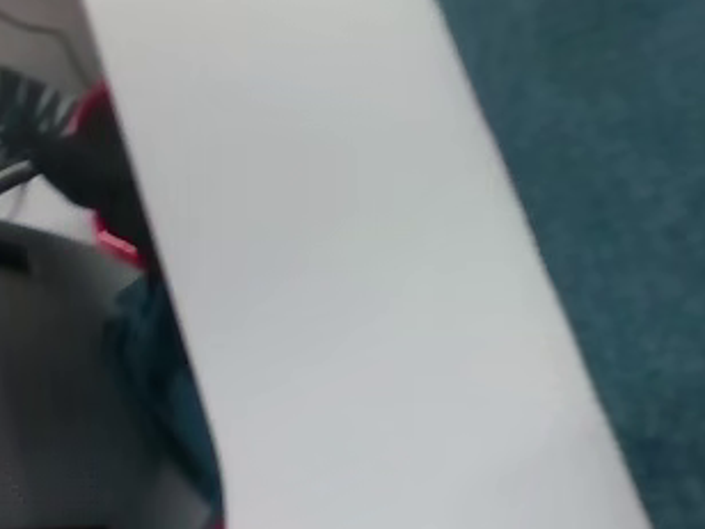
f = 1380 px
Subtracting the depth of point 152,147 from that of point 104,340 gives 38.8cm.
Point 218,429 has a depth from the camera of 25.1cm.
The estimated depth of point 282,452 from the camera is 24.4cm.
The scene depth at point 181,452 is 62.6cm.
The estimated distance from point 218,429 to point 104,340 is 41.3cm.
Point 282,452 and point 181,452 are 39.1cm apart.
Going straight from point 284,470 to point 152,147 covers 6.8cm.
